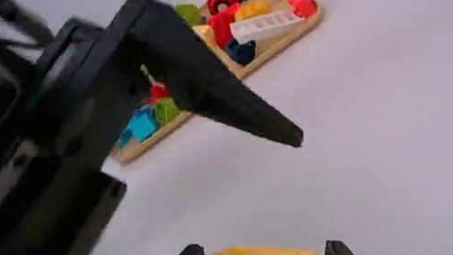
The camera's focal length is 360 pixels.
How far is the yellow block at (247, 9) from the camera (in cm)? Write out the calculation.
Real size: about 5.8 cm
Opposite edges: (235, 13), (270, 4)
Apparent size = sqrt((270 - 235)^2 + (13 - 4)^2) = 36 px
Depth = focal length * real size / apparent size = 360 * 5.8 / 36 = 58.0 cm
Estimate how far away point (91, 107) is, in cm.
13.9
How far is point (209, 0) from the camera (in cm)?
64.3
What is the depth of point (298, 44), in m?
0.48
